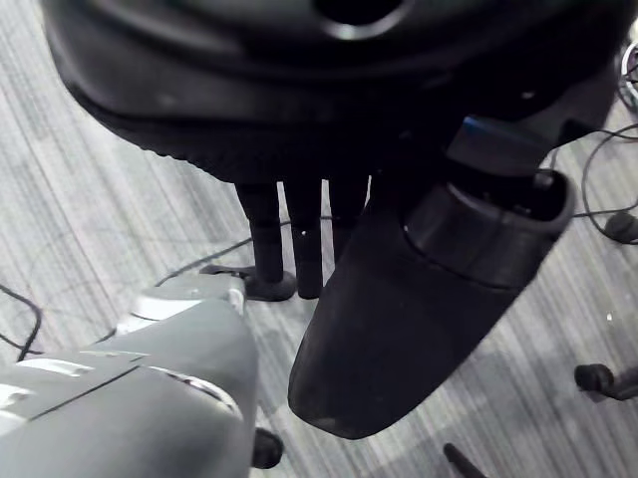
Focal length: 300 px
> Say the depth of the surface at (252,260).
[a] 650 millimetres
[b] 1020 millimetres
[a] 650 millimetres
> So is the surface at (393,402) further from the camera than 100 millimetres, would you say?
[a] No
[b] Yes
[a] No
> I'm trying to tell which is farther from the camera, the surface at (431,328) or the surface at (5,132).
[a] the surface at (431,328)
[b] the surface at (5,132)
[b] the surface at (5,132)
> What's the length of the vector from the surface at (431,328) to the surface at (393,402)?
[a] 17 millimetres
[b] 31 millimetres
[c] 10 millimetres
[b] 31 millimetres
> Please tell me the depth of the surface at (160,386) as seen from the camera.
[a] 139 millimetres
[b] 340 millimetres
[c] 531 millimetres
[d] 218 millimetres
[a] 139 millimetres
